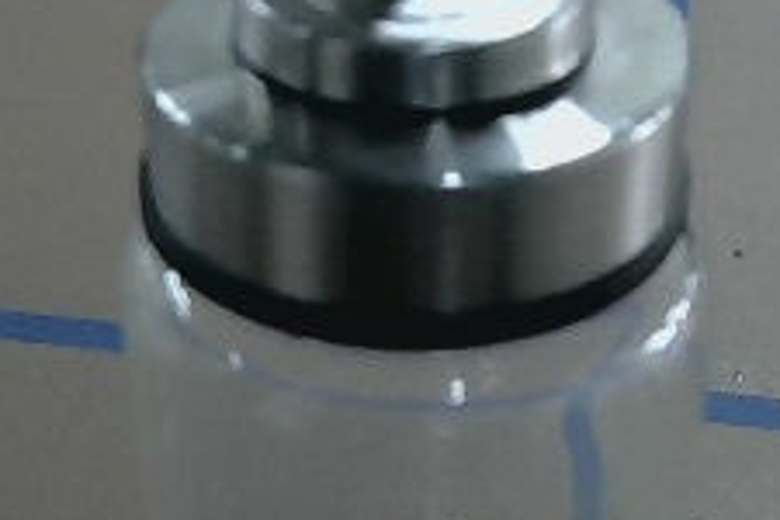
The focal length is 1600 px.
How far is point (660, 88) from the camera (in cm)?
14.1
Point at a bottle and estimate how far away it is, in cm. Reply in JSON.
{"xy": [410, 296], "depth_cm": 13.3}
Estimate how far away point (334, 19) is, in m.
0.135
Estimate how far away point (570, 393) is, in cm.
14.1
